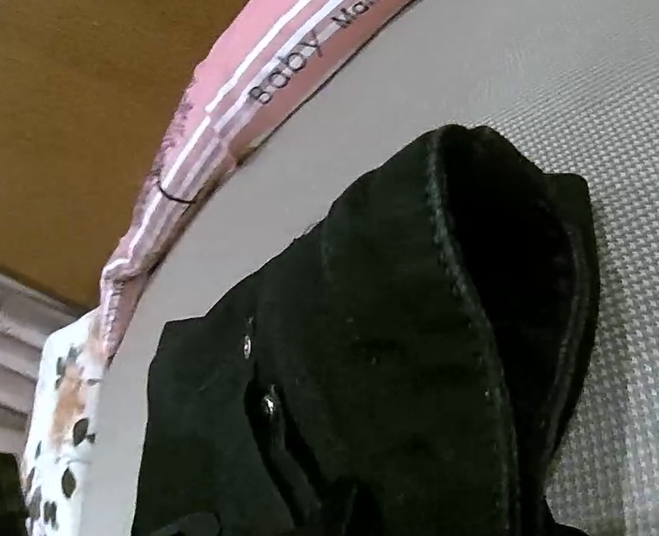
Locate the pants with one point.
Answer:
(406, 347)

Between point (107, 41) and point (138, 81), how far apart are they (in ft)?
0.300

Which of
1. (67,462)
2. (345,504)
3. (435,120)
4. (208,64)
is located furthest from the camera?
(67,462)

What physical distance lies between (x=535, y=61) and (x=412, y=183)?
158 millimetres

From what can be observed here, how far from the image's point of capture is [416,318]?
0.288 feet

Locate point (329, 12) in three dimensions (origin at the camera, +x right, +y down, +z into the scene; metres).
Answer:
(-0.011, -0.226, 0.376)

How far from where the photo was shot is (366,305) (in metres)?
0.097

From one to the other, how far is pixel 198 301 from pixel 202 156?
178 mm

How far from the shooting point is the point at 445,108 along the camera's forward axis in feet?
0.794

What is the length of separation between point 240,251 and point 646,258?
0.327 metres

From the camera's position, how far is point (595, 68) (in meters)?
0.167

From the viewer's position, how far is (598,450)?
0.331 ft

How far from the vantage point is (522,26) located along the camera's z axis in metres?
0.225

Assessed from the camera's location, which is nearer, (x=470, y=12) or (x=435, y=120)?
(x=435, y=120)

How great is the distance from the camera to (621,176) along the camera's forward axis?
134 millimetres

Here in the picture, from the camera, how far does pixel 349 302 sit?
0.332 ft

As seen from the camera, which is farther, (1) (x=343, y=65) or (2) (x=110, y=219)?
(2) (x=110, y=219)

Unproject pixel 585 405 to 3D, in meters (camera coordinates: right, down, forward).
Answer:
(0.069, 0.036, 0.111)
